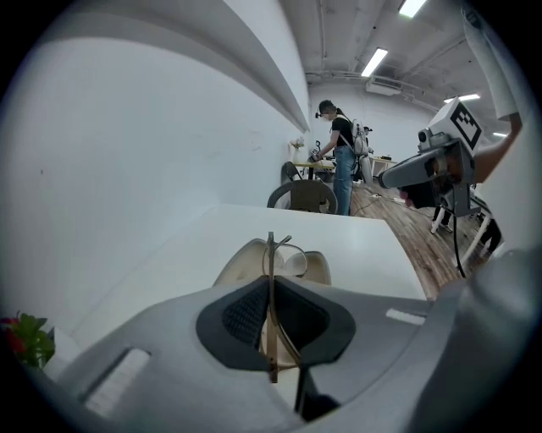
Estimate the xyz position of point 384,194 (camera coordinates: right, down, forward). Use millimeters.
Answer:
(2771, -469, 2467)

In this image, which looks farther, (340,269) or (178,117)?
(178,117)

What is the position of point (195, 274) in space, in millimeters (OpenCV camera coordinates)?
(-149, 120, 219)

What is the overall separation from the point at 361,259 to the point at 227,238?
31.2cm

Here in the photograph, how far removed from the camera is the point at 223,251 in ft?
0.90

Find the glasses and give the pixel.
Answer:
[269, 254]

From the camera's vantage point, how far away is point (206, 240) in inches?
12.24

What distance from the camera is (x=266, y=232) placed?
33.0 cm

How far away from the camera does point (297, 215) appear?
40.3 cm

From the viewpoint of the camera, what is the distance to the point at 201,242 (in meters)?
0.30

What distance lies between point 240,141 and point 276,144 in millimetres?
655

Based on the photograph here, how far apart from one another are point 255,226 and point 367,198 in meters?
2.95

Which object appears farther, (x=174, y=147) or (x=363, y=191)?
(x=363, y=191)

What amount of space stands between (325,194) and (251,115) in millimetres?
792

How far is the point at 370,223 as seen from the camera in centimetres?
32.3

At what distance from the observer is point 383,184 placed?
0.480 ft

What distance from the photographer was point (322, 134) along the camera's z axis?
3.74 metres

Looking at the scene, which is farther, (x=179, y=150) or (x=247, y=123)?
(x=247, y=123)

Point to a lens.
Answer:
[295, 260]
